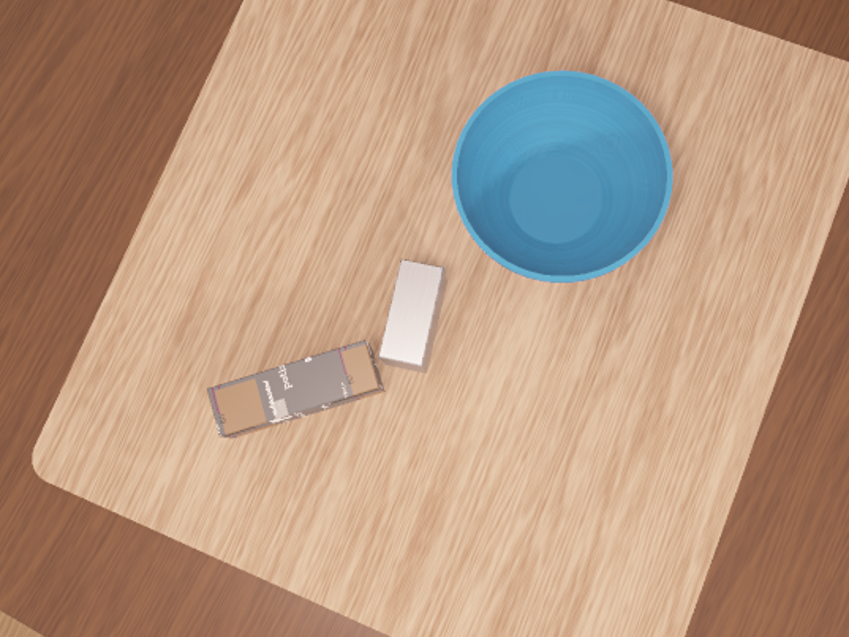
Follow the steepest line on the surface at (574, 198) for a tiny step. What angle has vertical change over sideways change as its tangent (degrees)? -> 0 deg
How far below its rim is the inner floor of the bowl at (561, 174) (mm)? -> 56mm
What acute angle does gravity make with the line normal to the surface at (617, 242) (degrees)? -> 56 deg
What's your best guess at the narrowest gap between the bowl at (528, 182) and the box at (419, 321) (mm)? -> 24mm
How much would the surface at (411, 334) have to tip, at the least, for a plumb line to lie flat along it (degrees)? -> 90 deg
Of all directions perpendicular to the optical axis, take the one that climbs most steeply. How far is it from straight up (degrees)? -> 80 deg
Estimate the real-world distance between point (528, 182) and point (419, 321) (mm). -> 128mm
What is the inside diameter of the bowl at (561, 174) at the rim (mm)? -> 125mm
